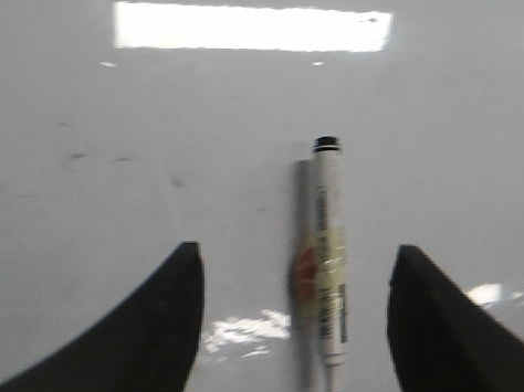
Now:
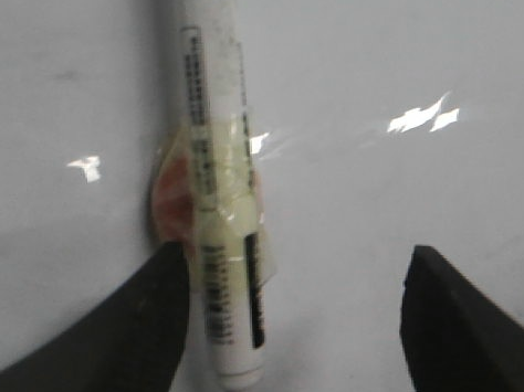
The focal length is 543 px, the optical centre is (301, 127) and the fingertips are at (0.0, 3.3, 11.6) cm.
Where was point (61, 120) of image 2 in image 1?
[256, 229]
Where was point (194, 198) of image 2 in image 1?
[315, 266]
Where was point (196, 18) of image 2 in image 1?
[325, 182]
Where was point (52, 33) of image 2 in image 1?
[258, 190]
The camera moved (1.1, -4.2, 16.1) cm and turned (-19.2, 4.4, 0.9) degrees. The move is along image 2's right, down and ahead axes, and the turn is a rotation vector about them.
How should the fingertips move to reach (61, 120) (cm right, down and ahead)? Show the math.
Match in image 1: (256, 229)
Lens distortion: small
Corrected for the turn = (256, 229) rotated by (19.2, -4.4, -0.9) degrees = (214, 46)
Parallax in x = 214 − 61 = 153 px
Pixels from centre = 214 − 301 = -87 px
Depth = (focal length × move right − pixels from centre × move ahead) / parallax = (543 × 1.1 − (-87) × 16.1) / 153 = (597.3 − (-1400.7)) / 153 = 1998 / 153 = 13.1 cm
Right of the camera = (x − centre x) × depth / focal length = (61 − 301) × 13.1 / 543 = -5.8 cm
Down from the camera = (y − centre y) × depth / focal length = (120 − 127) × 13.1 / 543 = -0.2 cm
Offset = (right, down, depth) − fingertips = (-5.8, -0.2, 13.1) − (0.0, 3.3, 11.6) = (-5.8, -3.5, 1.5) cm
Between the fingers? no
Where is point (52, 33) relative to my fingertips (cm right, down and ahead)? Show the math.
Match in image 1: (258, 190)
Lens distortion: small
Corrected for the turn = (258, 190) rotated by (19.2, -4.4, -0.9) degrees = (214, 6)
Parallax in x = 214 − 52 = 162 px
Pixels from centre = 214 − 301 = -87 px
Depth = (focal length × move right − pixels from centre × move ahead) / parallax = (543 × 1.1 − (-87) × 16.1) / 162 = (597.3 − (-1400.7)) / 162 = 1998 / 162 = 12.3 cm
Right of the camera = (x − centre x) × depth / focal length = (52 − 301) × 12.3 / 543 = -5.6 cm
Down from the camera = (y − centre y) × depth / focal length = (33 − 127) × 12.3 / 543 = -2.1 cm
Offset = (right, down, depth) − fingertips = (-5.6, -2.1, 12.3) − (0.0, 3.3, 11.6) = (-5.6, -5.4, 0.7) cm
Between the fingers? no
